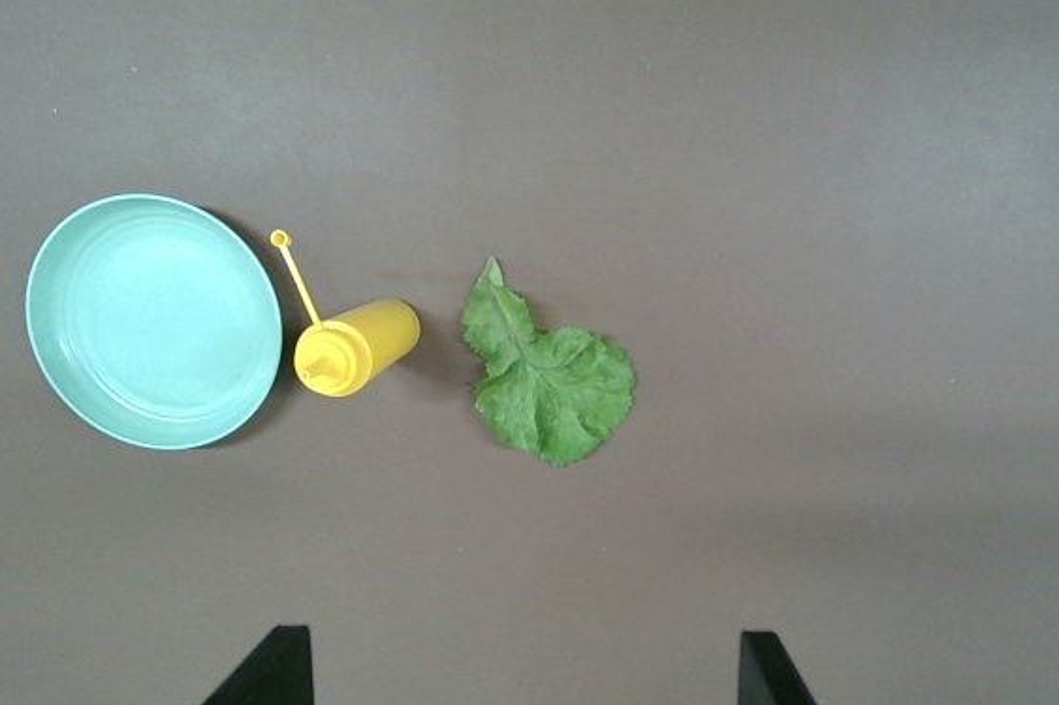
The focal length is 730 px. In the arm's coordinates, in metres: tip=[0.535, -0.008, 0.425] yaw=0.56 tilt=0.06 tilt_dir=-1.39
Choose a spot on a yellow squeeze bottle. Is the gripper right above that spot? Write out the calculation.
Yellow squeeze bottle: pixel (343, 350)
Where the gripper would land: (574, 367)
Offset right in the picture: about -0.134 m
Offset up in the picture: about 0.033 m
Picture right, in the arm's axes = (cos(yaw), sin(yaw)) = (cos(0.56), sin(0.56)) = (0.847, 0.531)
Picture up, in the arm's axes = (-sin(yaw), cos(yaw)) = (-0.531, 0.847)
Move = offset right * picture right + offset up * picture up = -0.134 * (0.847, 0.531) + 0.033 * (-0.531, 0.847) = (-0.131, -0.043) m
Target = tip + move = (0.535, -0.008) + (-0.131, -0.043) = (0.404, -0.051) m
Distance to move = sqrt((-0.131)^2 + (-0.043)^2) = 0.138 m
Lined up (within 0.02 m)? 0.138 >= 0.02, so no
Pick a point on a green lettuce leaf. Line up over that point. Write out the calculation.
Green lettuce leaf: pixel (557, 390)
Where the gripper would land: (574, 367)
Offset right in the picture: about -0.014 m
Offset up in the picture: about -0.018 m
Picture right, in the arm's axes = (cos(yaw), sin(yaw)) = (cos(0.56), sin(0.56)) = (0.847, 0.531)
Picture up, in the arm's axes = (-sin(yaw), cos(yaw)) = (-0.531, 0.847)
Move = offset right * picture right + offset up * picture up = -0.014 * (0.847, 0.531) + (-0.018) * (-0.531, 0.847) = (-0.002, -0.023) m
Target = tip + move = (0.535, -0.008) + (-0.002, -0.023) = (0.533, -0.031) m
Distance to move = sqrt((-0.002)^2 + (-0.023)^2) = 0.023 m
Already lined up (within 0.02 m)? 0.023 >= 0.02, so no
